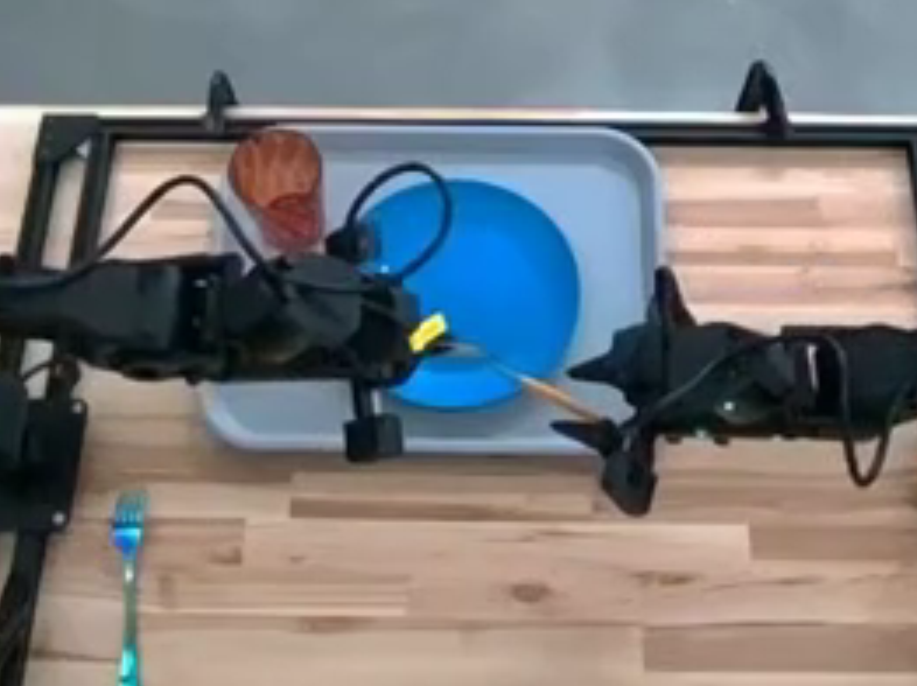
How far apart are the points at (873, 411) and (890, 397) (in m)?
0.019
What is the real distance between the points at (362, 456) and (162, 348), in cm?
17.7
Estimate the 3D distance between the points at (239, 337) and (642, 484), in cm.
32.6
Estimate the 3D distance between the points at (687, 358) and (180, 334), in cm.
34.7
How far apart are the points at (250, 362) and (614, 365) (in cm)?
26.9
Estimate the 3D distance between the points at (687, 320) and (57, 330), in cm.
49.1
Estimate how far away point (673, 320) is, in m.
0.909
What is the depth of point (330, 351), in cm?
80.1
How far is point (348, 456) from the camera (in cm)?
84.1
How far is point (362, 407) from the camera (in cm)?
84.0
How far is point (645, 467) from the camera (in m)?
0.860
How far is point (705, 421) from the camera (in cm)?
85.2
